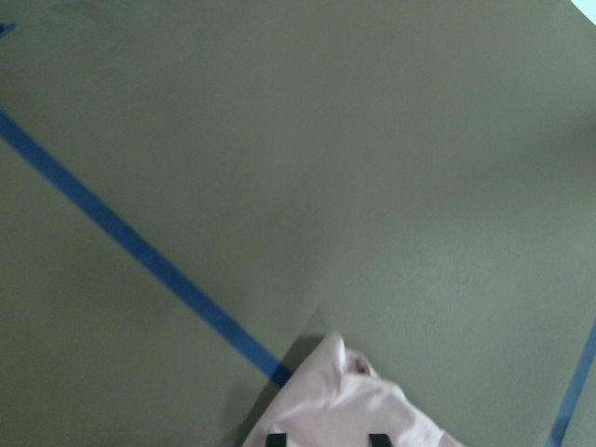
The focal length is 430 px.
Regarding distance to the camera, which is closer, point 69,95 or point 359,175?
point 69,95

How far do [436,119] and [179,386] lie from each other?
0.241m

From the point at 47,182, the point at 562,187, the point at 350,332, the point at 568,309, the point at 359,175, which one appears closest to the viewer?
the point at 47,182

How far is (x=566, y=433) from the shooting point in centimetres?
28.3

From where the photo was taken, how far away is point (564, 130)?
346 mm

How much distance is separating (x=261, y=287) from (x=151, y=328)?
0.061 metres

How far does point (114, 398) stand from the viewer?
0.208m

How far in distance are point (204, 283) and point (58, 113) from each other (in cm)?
11.9

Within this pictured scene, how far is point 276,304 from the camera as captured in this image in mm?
241

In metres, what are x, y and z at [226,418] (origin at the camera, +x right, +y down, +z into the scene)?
(-0.036, 0.098, 0.220)

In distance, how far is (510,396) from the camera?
27.6 centimetres

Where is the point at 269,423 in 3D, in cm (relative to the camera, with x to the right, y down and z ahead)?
(-1.5, 10.2, 22.4)

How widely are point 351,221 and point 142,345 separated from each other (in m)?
0.137

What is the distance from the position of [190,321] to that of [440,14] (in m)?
0.292

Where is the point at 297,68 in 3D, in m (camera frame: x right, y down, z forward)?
(-0.001, -0.103, 0.283)

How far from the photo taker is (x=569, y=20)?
0.381 m

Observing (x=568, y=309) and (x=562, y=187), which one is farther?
(x=562, y=187)

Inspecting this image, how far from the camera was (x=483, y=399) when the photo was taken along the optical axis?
26.9 centimetres

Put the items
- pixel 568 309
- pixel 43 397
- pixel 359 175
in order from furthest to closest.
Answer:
pixel 568 309
pixel 359 175
pixel 43 397

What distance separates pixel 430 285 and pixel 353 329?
61mm

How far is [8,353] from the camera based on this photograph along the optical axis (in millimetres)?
199

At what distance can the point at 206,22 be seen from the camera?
270mm

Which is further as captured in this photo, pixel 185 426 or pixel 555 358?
pixel 555 358
